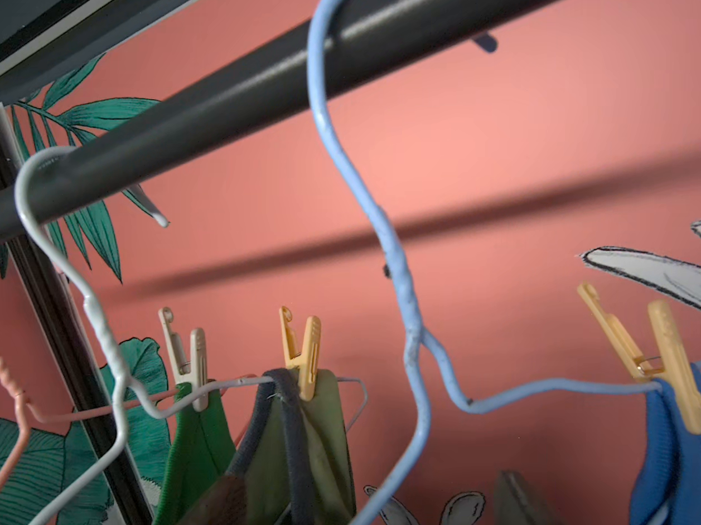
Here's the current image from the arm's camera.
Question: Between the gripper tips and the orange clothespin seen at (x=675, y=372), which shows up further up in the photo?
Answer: The orange clothespin seen at (x=675, y=372)

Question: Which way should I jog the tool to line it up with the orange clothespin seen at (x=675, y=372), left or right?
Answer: Right

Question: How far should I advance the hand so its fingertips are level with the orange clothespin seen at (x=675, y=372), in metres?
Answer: Approx. 0.05 m

